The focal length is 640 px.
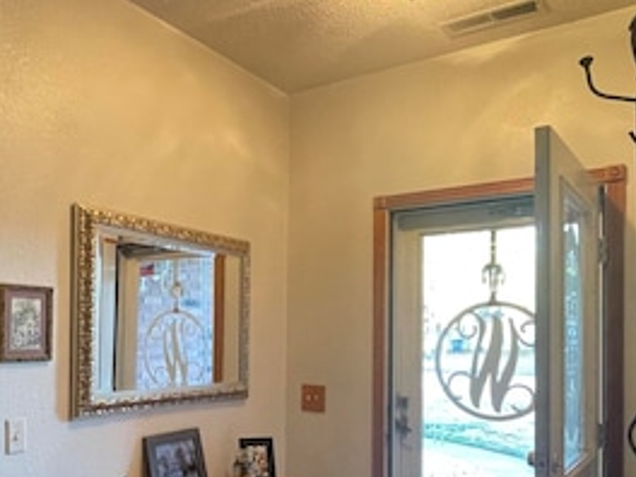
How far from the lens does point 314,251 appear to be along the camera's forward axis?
3310mm

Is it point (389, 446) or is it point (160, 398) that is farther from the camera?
point (389, 446)

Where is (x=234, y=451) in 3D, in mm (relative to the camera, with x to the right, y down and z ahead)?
(-393, 999, 2857)

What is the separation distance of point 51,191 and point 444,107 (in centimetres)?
181

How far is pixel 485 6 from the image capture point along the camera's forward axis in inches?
107

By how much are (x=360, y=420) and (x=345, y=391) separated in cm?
15

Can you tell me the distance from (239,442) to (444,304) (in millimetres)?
1141

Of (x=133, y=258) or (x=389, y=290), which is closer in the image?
(x=133, y=258)

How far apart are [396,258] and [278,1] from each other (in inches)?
49.8

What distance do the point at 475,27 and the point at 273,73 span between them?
0.93 metres

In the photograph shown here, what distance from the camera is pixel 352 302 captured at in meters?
3.16

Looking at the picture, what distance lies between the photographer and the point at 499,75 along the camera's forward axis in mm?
2997

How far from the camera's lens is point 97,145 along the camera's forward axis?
7.52ft

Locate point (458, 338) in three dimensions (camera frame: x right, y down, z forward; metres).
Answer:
(0.62, 0.47, 3.00)

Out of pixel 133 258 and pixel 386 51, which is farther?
pixel 386 51

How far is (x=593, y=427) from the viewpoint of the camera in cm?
243

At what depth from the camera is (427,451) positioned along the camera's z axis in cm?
300

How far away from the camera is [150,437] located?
92.9 inches

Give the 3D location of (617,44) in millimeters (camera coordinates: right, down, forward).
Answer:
(1127, -717, 2800)

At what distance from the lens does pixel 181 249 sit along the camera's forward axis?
267 cm

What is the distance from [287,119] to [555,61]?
50.1 inches
